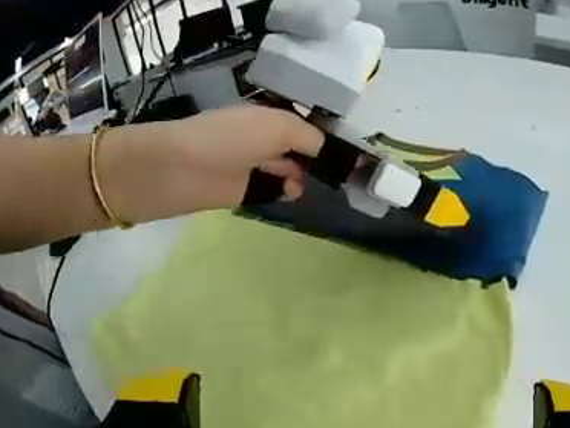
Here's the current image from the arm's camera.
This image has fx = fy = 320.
Question: Let me know the depth of the spot at pixel (500,184). [cm]
Answer: 28.2 cm

Question: Let me know the depth of the spot at pixel (353,102). [cm]
Answer: 17.0 cm

Question: Let me know the depth of the spot at pixel (449,424). [cm]
Answer: 14.3 cm

Question: Let me know the depth of the spot at pixel (365,54). [cm]
Answer: 16.5 cm

